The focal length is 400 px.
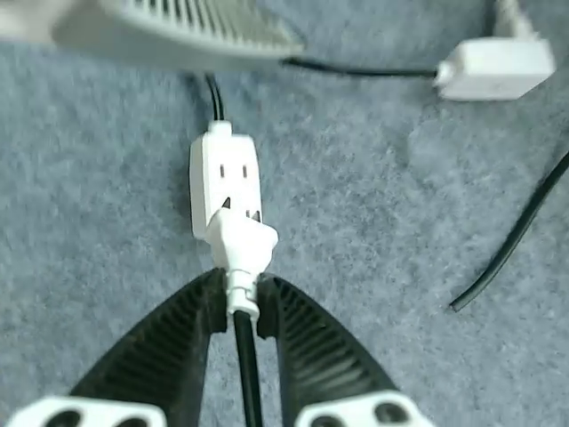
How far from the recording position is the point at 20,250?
20.8 centimetres

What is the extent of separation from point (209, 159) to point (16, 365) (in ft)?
0.49

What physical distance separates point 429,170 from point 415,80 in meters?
0.06

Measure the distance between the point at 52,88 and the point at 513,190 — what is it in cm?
26.9

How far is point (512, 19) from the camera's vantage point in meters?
0.24

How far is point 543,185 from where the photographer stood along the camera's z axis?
244mm

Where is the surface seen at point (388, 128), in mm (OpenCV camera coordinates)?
(65, -49, 240)

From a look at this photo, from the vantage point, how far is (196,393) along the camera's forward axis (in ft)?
0.31

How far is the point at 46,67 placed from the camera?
0.716 ft

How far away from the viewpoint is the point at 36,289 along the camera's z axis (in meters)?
0.21

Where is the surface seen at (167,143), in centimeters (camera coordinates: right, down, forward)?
(-6.2, -3.7, 22.5)

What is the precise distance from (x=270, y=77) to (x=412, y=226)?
11.9 centimetres

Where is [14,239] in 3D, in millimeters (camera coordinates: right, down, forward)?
(-135, 15, 208)

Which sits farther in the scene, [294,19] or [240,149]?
[294,19]

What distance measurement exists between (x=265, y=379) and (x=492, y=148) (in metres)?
0.19

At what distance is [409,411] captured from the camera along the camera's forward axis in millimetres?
78

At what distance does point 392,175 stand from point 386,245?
0.135 ft

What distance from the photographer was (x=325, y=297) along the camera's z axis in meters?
0.22

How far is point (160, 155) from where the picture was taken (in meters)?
0.22
